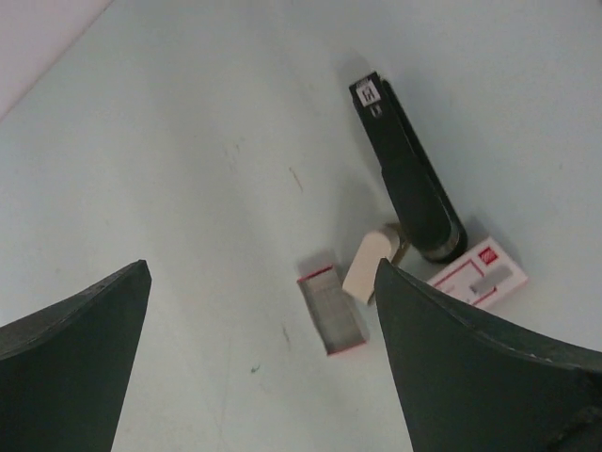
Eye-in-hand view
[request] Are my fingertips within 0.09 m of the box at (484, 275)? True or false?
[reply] False.
